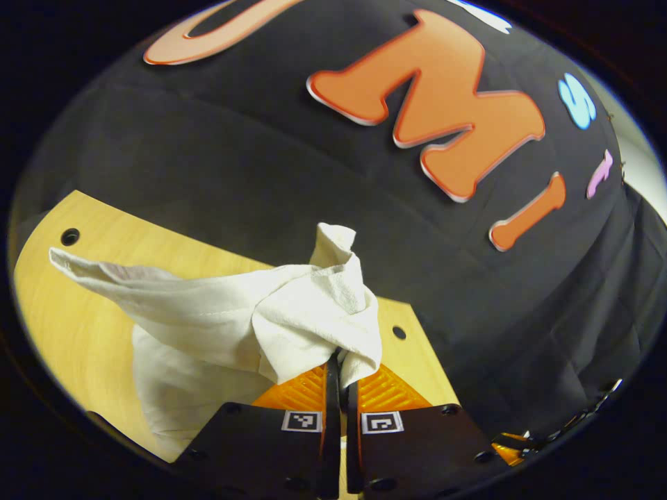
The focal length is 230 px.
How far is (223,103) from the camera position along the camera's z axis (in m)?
0.17

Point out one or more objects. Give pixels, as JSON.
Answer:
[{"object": "trousers", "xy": [233, 312]}]

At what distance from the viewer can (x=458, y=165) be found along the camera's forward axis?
0.730 feet

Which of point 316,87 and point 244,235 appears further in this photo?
point 244,235

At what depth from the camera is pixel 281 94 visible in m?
0.17

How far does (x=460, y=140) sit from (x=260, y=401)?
1.021 feet

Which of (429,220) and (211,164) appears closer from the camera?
(211,164)

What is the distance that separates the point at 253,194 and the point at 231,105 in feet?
0.43

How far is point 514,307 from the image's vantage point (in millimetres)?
455

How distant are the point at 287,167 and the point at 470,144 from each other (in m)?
0.22

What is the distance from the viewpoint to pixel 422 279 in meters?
0.38

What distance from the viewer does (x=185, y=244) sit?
1.007ft

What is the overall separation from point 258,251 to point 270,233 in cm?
5.2

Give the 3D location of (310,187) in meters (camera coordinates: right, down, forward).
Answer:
(-0.027, -0.085, 0.253)

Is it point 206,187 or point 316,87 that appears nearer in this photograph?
point 316,87

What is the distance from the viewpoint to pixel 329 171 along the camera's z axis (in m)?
0.24

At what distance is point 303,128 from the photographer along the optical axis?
0.20 m

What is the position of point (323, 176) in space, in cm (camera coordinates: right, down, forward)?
(-1.2, -9.6, 24.2)
